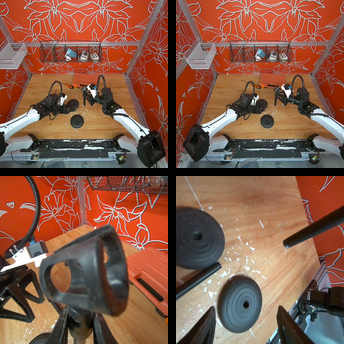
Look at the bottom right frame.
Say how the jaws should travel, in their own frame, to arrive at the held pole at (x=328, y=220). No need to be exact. 99 mm right; 73 mm up; 57 mm forward
